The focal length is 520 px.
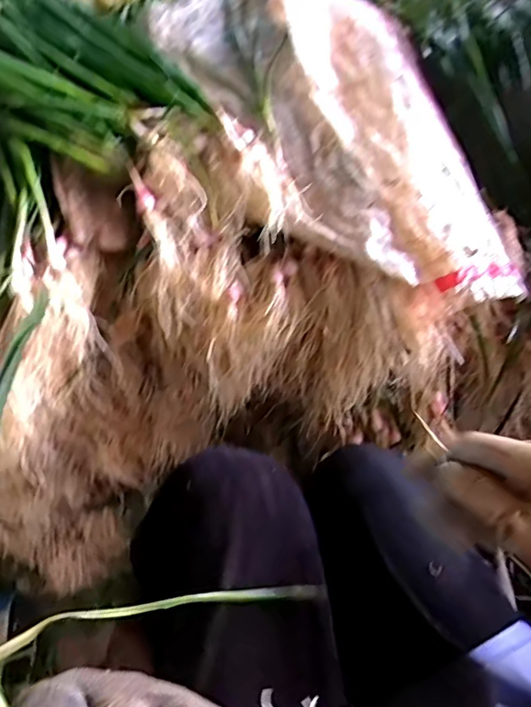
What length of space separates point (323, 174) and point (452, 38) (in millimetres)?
268

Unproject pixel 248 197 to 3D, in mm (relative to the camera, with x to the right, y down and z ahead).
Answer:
(-15, -145, 482)

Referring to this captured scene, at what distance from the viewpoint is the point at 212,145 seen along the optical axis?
492 millimetres

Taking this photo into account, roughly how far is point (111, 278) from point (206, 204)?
11.7cm

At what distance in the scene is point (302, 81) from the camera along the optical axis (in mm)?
536

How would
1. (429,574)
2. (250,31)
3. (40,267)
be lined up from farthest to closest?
(250,31) → (40,267) → (429,574)

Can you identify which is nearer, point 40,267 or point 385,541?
point 385,541

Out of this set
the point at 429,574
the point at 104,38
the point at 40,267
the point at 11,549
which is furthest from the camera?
the point at 11,549

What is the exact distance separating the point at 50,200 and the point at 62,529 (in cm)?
49.4

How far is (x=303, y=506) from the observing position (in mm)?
412

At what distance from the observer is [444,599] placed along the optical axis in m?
0.397

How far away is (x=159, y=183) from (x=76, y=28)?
0.687 ft

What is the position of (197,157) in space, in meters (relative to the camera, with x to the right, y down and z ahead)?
(-0.064, -0.184, 0.487)

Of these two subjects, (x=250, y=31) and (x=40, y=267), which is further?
(x=250, y=31)

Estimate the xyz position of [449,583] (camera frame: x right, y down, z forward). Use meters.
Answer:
(0.141, 0.176, 0.405)

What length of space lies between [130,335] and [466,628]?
0.377 metres

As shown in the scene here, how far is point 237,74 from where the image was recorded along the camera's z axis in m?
0.560

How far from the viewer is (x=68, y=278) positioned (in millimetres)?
457

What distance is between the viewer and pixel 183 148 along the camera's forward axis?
1.605 feet

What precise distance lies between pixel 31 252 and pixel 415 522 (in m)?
0.396

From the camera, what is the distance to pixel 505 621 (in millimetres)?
402

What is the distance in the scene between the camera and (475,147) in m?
0.563

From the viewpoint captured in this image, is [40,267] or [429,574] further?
[40,267]
